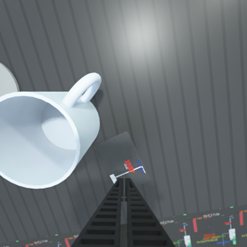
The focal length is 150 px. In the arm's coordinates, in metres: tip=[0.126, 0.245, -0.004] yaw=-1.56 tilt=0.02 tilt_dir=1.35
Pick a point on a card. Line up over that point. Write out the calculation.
Card: at (122, 159)
Where the gripper would land: (125, 154)
Offset right in the image ≈ -0.004 m
Offset up in the image ≈ -0.007 m
Image right, in the arm's axes = (cos(yaw), sin(yaw)) = (cos(-1.56), sin(-1.56)) = (0.011, -1.000)
Image up, in the arm's axes = (-sin(yaw), cos(yaw)) = (1.000, 0.011)
Move = offset right · image right + offset up · image up = -0.004 · (0.011, -1.000) + (-0.007) · (1.000, 0.011) = (-0.007, 0.004) m
Target = tip + move = (0.126, 0.245) + (-0.007, 0.004) = (0.119, 0.249) m
Length of the move = √((-0.007)² + 0.004²) = 0.008 m
Lined up before the move (within 0.02 m)? 0.008 < 0.02, so yes
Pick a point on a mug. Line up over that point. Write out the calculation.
Mug: at (46, 132)
Where the gripper would land: (125, 154)
Offset right in the image ≈ -0.111 m
Offset up in the image ≈ 0.033 m
Image right, in the arm's axes = (cos(yaw), sin(yaw)) = (cos(-1.56), sin(-1.56)) = (0.011, -1.000)
Image up, in the arm's axes = (-sin(yaw), cos(yaw)) = (1.000, 0.011)
Move = offset right · image right + offset up · image up = -0.111 · (0.011, -1.000) + 0.033 · (1.000, 0.011) = (0.032, 0.111) m
Target = tip + move = (0.126, 0.245) + (0.032, 0.111) = (0.158, 0.356) m
Length of the move = √(0.032² + 0.111²) = 0.116 m
Lined up before the move (within 0.02 m)? 0.116 ≥ 0.02, so no
